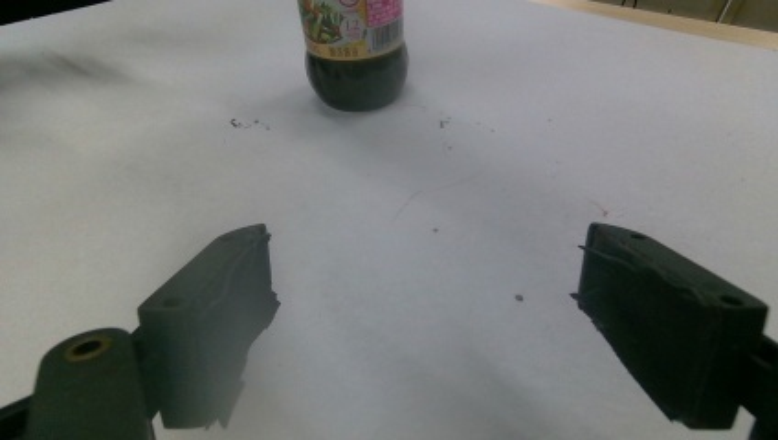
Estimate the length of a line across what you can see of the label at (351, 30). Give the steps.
Physical span ≈ 5.6 cm
Edges: (303, 30), (402, 30)
Span in pixels = 402 − 303 = 99 px
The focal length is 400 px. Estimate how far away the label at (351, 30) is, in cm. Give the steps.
Depth = focal length × physical span / span in pixels = 400 × 5.6 / 99 = 22.6 cm
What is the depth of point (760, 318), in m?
0.062
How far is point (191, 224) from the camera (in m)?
0.191
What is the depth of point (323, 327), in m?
0.148
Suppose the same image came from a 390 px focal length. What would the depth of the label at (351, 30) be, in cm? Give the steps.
Depth = focal length × physical span / span in pixels = 390 × 5.6 / 99 = 22.1 cm
